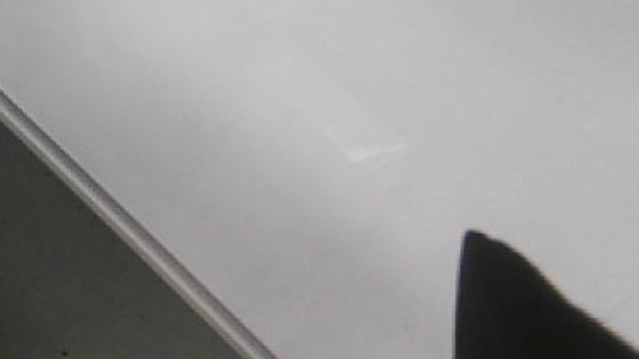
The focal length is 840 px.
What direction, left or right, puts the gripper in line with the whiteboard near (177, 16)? Left!
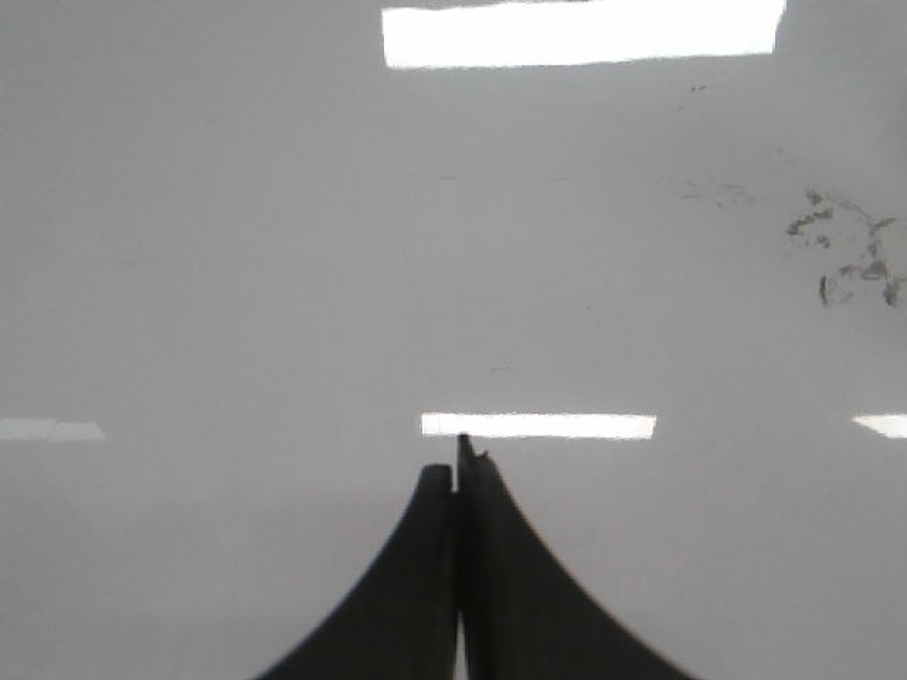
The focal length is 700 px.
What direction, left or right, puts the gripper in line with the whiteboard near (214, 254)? Left!
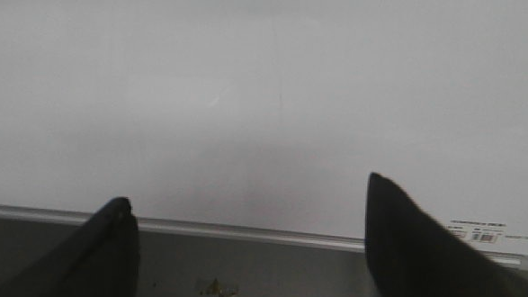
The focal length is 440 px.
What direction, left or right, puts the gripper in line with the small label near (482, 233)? Right!
